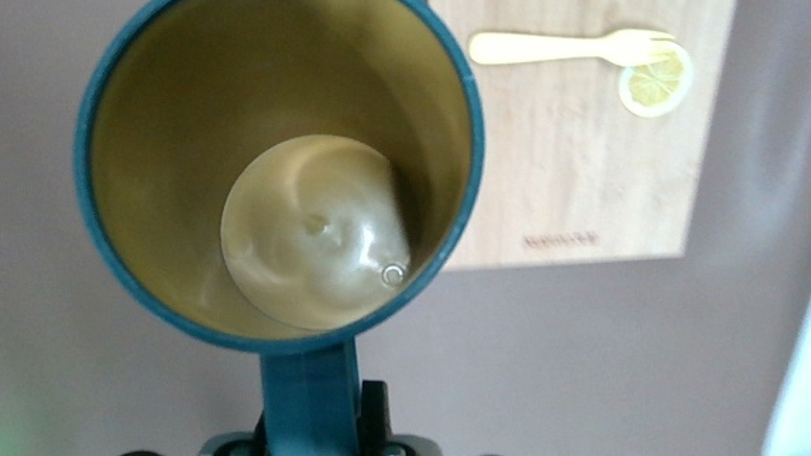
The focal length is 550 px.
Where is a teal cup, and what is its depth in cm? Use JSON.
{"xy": [279, 139], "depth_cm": 18.7}
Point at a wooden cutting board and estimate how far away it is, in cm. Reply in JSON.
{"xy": [590, 181], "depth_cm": 48.2}
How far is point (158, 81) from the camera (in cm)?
12.1
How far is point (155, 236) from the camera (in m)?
0.131
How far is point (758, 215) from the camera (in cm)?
51.1
